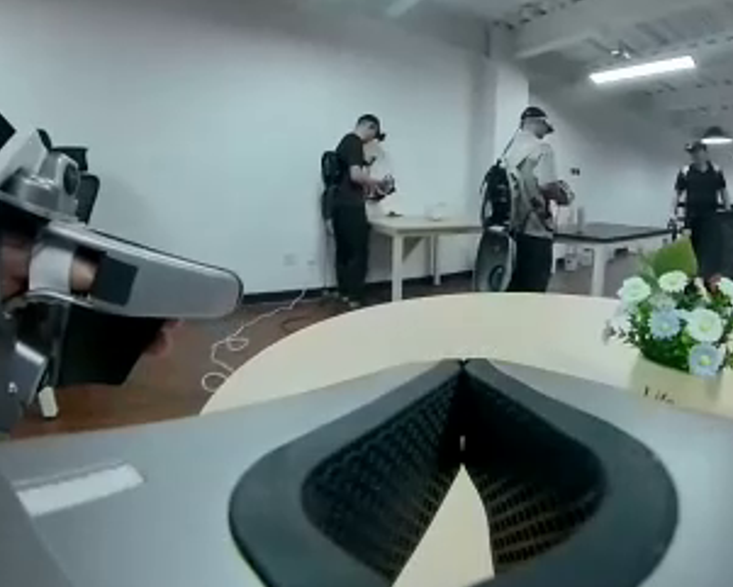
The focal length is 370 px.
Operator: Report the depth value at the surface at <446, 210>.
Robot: About 315.6 cm
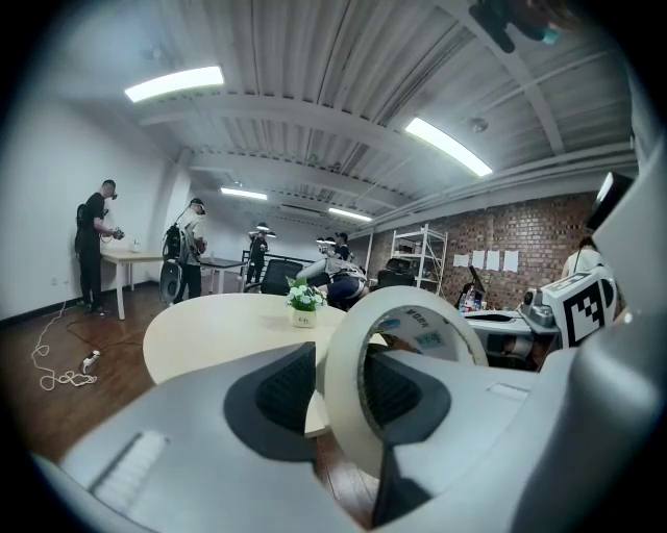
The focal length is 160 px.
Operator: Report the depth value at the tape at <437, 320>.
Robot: About 9.7 cm
